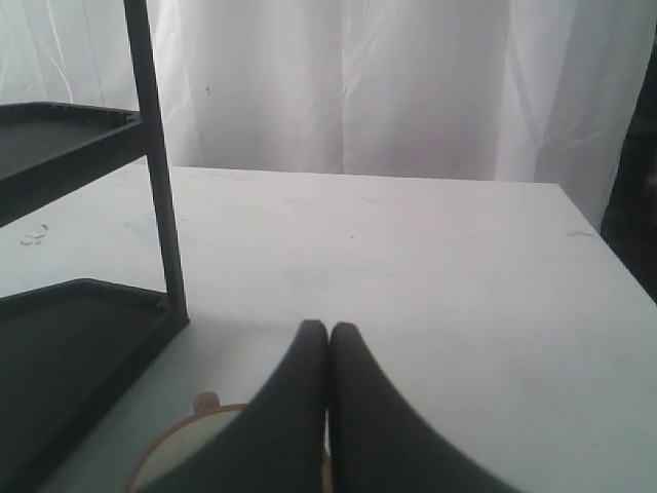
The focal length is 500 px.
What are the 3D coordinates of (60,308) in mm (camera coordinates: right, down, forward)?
(-236, 74, 452)

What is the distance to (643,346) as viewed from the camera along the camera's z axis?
40.7 centimetres

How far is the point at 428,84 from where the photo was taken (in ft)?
2.43

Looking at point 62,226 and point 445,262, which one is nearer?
point 445,262

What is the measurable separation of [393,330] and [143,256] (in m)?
0.28

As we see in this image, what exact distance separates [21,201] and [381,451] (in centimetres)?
25.0

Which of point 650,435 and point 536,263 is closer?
point 650,435

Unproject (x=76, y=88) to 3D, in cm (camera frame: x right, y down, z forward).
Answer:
(-39.6, -21.6, 80.7)

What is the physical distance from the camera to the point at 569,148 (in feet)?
2.50

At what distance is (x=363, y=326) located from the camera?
43.0cm

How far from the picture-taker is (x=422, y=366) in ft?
1.27

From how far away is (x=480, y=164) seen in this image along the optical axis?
78.7cm

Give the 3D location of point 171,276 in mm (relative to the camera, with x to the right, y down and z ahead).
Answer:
(-125, 41, 408)

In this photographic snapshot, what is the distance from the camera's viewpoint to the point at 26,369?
383 mm

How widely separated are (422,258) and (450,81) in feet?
1.08

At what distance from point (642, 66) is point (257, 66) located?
0.54 meters

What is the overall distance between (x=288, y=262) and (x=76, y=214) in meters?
0.29

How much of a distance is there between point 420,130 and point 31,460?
0.64 m

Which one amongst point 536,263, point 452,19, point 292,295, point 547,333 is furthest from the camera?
point 452,19

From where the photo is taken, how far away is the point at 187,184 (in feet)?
2.35

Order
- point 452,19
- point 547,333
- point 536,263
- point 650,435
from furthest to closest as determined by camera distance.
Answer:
point 452,19 → point 536,263 → point 547,333 → point 650,435

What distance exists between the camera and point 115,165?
316 mm

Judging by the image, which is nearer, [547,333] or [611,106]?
[547,333]
